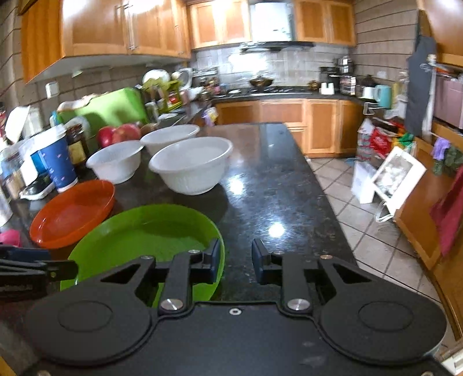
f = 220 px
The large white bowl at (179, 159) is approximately 10.7 cm in width.
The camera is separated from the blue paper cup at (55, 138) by 35.8 cm.
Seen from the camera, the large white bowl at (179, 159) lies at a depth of 37.6 cm.
